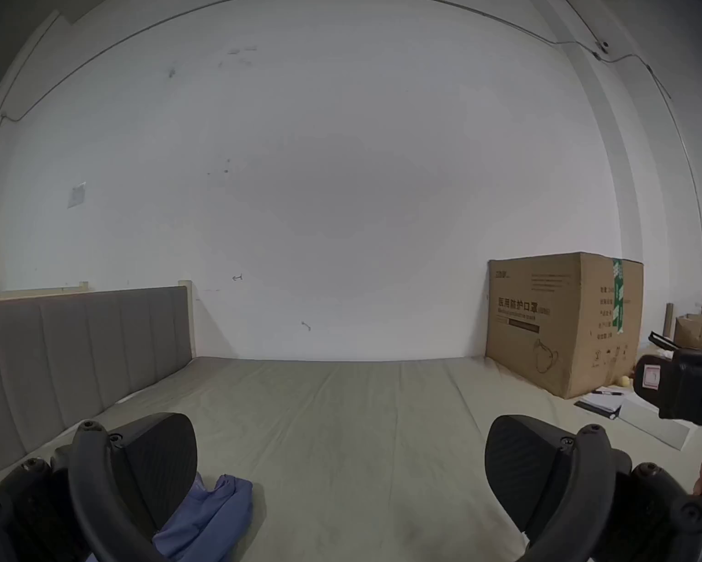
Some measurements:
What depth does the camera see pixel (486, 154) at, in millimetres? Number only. 1219
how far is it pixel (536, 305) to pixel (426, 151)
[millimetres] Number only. 895
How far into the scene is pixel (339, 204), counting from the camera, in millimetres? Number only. 1182
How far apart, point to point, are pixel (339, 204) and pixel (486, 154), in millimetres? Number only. 878
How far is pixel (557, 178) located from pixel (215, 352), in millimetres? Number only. 2254
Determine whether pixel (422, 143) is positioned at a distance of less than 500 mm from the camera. No.
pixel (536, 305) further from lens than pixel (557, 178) No.
